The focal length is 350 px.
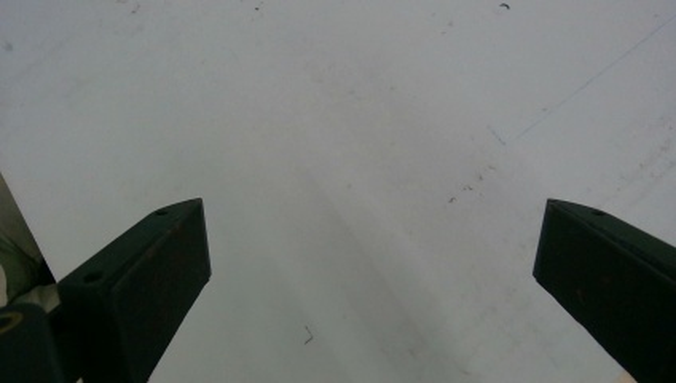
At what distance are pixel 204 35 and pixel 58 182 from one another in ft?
0.397

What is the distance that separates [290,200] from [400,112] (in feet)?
0.258

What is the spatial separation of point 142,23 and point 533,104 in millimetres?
238

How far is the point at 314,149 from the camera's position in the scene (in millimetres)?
194

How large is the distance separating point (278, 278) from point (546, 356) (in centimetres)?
13.7

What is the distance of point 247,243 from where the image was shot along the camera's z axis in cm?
18.6

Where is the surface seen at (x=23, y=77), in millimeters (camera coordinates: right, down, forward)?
(-194, -70, 212)

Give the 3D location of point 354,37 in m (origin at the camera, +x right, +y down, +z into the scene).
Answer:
(0.010, -0.091, 0.205)

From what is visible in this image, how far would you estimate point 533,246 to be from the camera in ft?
0.582

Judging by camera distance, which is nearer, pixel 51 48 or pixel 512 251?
pixel 512 251

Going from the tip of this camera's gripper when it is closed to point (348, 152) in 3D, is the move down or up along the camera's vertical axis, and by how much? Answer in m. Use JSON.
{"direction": "up", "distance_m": 0.028}

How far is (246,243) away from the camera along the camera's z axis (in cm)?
18.6

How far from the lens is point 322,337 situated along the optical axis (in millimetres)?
174

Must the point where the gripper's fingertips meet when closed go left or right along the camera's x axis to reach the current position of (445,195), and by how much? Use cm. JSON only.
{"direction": "right", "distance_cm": 4.9}

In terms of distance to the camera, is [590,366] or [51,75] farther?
[51,75]

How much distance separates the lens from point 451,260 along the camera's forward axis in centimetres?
17.8

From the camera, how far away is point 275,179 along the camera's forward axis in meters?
0.191

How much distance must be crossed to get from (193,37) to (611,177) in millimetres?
250

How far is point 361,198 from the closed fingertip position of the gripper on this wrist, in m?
0.075

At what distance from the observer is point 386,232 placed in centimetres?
18.3

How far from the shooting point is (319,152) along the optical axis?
193 millimetres

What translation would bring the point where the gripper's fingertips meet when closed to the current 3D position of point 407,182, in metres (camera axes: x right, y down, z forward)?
(0.029, -0.011, 0.075)

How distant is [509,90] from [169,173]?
7.77 inches

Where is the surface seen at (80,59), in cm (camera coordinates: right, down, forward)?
(-15.9, -8.1, 21.2)
